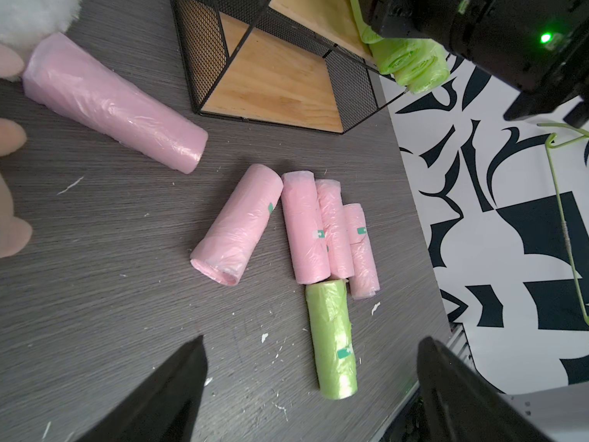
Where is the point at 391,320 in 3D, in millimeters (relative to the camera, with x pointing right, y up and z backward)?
(188, -179, -499)

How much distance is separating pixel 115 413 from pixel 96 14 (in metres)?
0.367

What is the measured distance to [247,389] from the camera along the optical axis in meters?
0.298

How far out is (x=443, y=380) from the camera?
0.073m

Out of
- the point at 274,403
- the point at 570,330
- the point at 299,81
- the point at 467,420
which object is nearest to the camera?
the point at 467,420

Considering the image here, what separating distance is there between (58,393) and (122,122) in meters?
0.207

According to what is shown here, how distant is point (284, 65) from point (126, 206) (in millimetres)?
328

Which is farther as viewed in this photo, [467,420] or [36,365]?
[36,365]

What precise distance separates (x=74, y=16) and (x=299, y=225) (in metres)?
0.288

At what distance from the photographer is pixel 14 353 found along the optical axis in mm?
197

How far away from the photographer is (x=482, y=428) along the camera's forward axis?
2.31 inches

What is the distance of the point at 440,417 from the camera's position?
7.6 centimetres

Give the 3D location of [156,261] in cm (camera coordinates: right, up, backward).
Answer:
(-13.6, -3.7, -26.6)

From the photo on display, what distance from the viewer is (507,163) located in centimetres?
57.9

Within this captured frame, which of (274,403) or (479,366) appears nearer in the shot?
(274,403)

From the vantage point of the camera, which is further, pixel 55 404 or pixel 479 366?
pixel 479 366

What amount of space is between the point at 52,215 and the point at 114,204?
4.3 centimetres

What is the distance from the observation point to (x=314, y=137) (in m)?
0.470

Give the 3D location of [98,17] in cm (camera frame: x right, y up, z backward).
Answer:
(-20.8, 20.3, -27.8)

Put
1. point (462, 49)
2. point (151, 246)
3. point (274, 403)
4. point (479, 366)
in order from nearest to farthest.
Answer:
1. point (462, 49)
2. point (151, 246)
3. point (274, 403)
4. point (479, 366)

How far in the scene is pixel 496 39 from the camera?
0.482ft

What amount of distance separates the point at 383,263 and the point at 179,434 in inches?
19.50

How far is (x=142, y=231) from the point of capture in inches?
10.35
